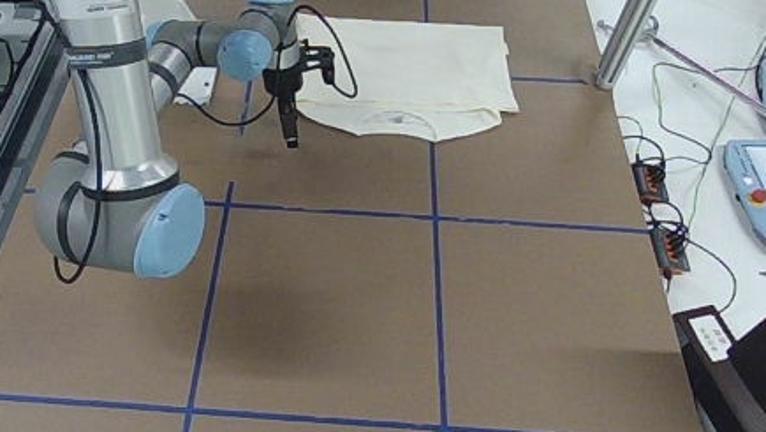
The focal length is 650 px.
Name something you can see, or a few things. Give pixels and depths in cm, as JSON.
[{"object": "small orange-black electronics module", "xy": [648, 178], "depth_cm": 138.3}, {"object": "white-tipped reacher grabber stick", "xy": [703, 69], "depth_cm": 158.8}]
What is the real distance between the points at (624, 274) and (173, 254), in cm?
82.5
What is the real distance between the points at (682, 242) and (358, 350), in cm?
69.9
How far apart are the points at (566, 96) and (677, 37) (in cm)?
52.1
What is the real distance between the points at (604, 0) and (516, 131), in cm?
70.8
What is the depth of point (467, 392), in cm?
104.2
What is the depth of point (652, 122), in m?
1.53
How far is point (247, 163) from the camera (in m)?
1.31
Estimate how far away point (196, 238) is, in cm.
82.0
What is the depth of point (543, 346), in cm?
108.9
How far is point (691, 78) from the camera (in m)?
1.62
